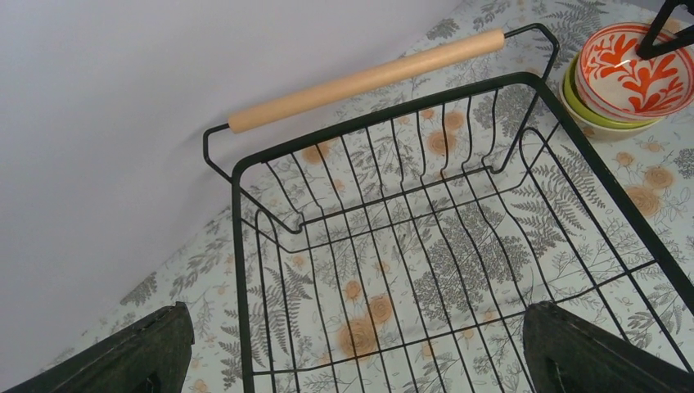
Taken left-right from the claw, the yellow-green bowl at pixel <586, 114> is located 26.5 centimeters right.
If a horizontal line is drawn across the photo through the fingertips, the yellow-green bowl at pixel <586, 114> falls above it.
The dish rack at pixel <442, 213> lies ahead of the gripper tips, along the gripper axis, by 32.6 centimeters.
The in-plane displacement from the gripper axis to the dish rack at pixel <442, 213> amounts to 11.2 centimeters right and 13.7 centimeters down.
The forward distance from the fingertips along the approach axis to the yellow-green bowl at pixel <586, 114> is 33.4 centimeters.
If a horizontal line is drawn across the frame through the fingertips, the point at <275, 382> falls below it.
